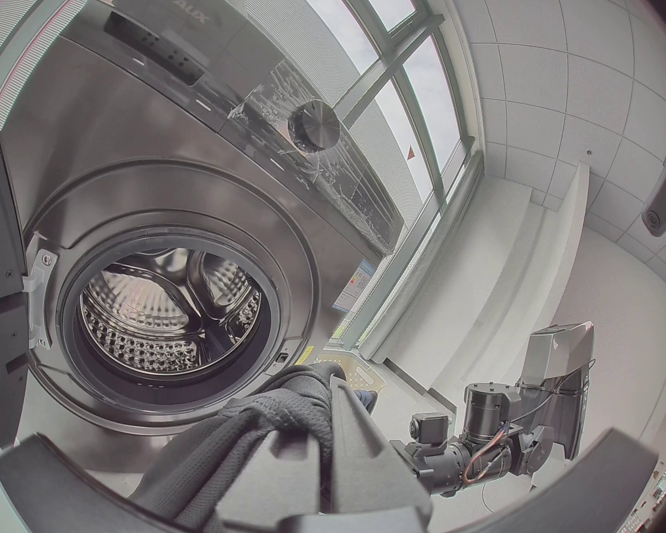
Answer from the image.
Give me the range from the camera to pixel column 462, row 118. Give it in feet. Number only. 6.0
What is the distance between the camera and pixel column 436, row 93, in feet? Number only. 4.6
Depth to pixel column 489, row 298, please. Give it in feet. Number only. 6.5
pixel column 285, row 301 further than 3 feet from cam no
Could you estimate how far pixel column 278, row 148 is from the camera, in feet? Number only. 0.7
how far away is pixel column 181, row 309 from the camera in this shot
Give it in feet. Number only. 1.6
